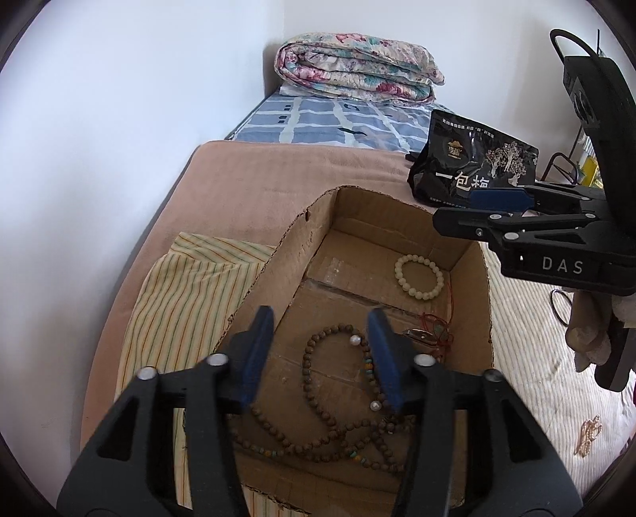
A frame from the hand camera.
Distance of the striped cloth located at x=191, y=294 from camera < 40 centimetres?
Yes
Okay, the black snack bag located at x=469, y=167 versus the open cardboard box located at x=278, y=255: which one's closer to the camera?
That would be the open cardboard box.
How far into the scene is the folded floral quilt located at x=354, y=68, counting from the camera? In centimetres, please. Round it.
It's about 80 centimetres away.
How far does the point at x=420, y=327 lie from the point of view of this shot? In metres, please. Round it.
0.21 metres.
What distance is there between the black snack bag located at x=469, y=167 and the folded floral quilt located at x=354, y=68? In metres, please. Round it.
About 0.79 metres apart.
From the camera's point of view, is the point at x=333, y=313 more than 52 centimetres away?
No
